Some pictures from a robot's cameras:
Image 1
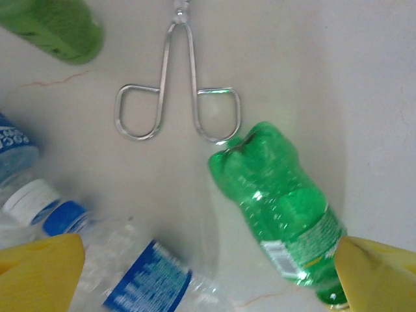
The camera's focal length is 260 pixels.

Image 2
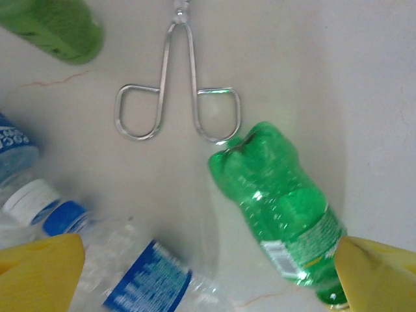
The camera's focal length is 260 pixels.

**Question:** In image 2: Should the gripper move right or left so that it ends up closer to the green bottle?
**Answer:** Right

